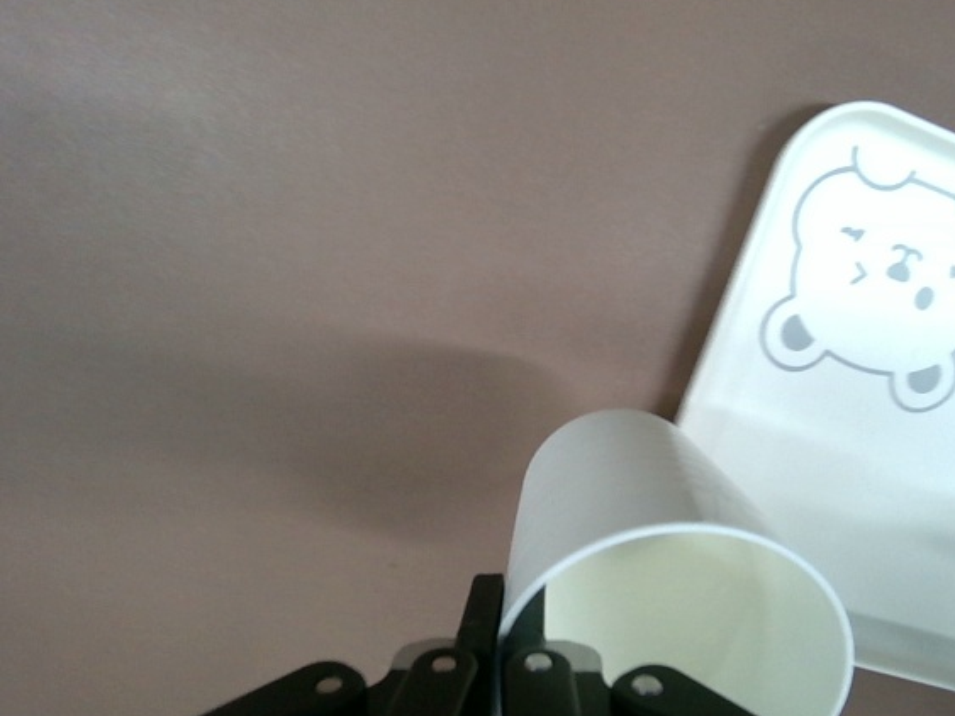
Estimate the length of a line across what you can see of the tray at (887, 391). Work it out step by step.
Actual span ~ 24.4 cm
Opposite edges: (881, 104), (881, 671)
Span in pixels = 671 - 104 = 567 px
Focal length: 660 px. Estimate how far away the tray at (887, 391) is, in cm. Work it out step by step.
Distance from the camera = focal length * actual span / span in pixels = 660 * 24.4 / 567 = 28.4 cm
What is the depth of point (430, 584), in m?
0.281
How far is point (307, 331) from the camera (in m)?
0.251
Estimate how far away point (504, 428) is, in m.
0.268
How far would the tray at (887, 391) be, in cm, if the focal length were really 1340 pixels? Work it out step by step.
Distance from the camera = focal length * actual span / span in pixels = 1340 * 24.4 / 567 = 57.7 cm
